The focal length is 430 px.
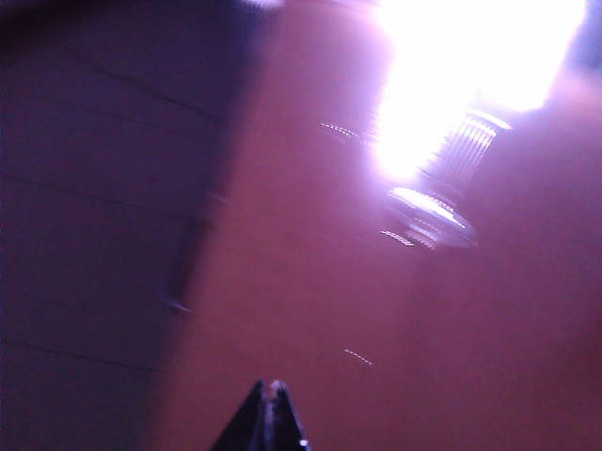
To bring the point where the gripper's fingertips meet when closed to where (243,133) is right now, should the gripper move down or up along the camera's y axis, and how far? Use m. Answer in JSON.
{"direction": "up", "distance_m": 0.137}

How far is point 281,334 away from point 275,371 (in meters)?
0.03

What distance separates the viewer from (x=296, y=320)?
10.65 inches

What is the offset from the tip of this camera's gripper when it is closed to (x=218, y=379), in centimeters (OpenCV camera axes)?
(-3.9, 4.3, 13.2)

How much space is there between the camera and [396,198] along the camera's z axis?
1.413 feet

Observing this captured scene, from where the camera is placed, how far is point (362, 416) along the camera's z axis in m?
0.23

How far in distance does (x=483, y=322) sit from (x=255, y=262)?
174 mm

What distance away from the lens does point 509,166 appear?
0.58 meters

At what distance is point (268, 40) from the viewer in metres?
0.73

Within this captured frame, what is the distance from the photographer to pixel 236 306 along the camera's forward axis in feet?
0.88

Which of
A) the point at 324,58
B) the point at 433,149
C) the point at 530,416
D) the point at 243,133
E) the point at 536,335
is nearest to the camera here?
the point at 530,416

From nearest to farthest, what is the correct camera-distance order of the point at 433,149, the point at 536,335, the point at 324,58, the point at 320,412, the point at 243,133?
the point at 320,412
the point at 536,335
the point at 243,133
the point at 433,149
the point at 324,58

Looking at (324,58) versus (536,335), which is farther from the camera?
(324,58)

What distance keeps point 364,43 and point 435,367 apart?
770mm

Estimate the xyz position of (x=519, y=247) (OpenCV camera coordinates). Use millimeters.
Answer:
(205, 21, 418)

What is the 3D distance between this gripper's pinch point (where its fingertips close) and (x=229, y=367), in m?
0.15

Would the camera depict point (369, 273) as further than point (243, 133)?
No

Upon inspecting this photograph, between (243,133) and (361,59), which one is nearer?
(243,133)

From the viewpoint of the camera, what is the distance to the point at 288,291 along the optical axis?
28.9 centimetres

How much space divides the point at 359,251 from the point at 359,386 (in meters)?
0.12

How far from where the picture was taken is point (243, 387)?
0.742 ft

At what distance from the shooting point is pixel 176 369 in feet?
0.73

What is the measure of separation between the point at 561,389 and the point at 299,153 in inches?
12.09

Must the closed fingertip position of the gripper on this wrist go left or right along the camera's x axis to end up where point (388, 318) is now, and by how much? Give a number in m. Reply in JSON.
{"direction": "right", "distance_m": 0.063}

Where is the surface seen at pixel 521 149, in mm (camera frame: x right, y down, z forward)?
(317, -115, 641)

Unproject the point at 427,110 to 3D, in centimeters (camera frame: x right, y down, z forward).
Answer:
(18.5, -18.2, 66.8)
